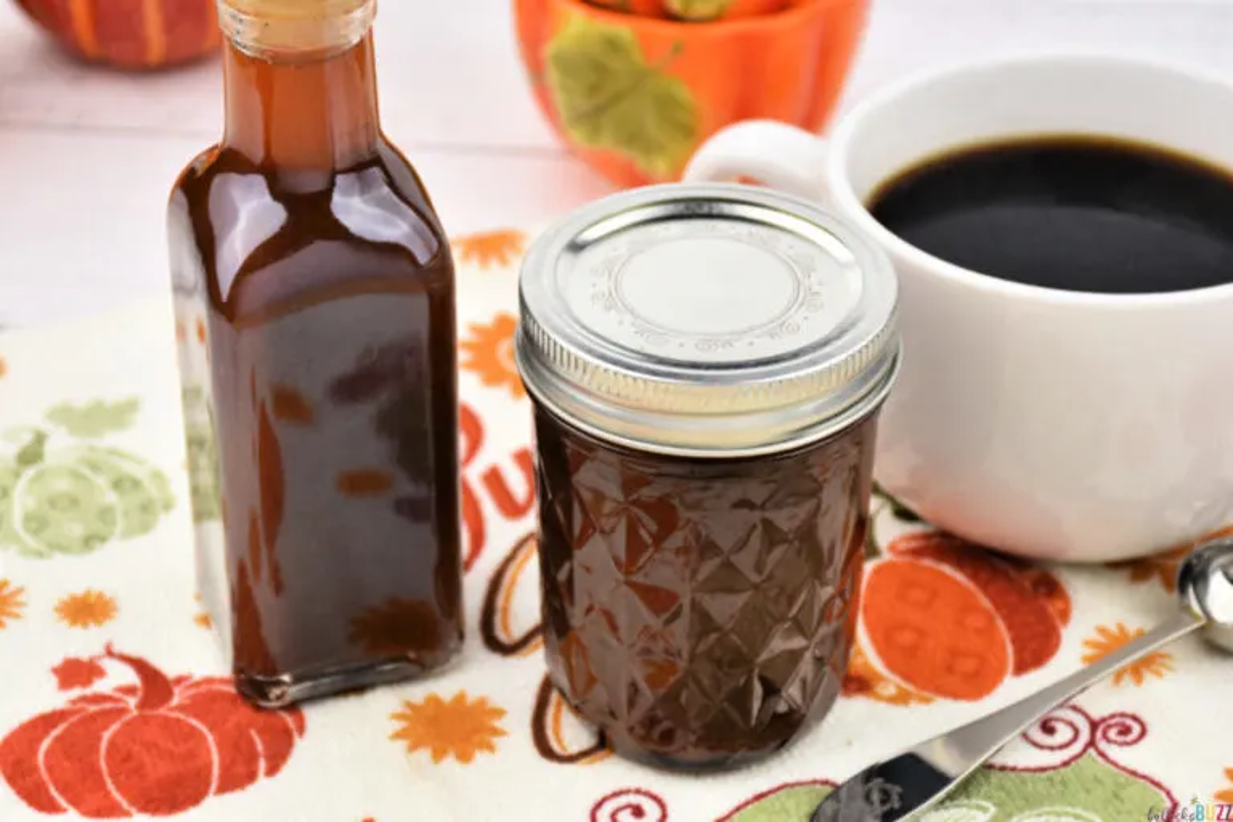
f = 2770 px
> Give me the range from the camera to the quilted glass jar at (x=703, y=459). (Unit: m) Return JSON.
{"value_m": 0.497}
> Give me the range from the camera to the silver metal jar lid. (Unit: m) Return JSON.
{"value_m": 0.506}
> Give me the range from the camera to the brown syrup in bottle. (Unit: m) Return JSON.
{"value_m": 0.525}
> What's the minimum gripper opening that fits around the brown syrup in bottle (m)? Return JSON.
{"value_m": 0.051}
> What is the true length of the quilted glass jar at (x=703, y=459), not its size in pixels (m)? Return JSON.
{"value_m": 0.109}
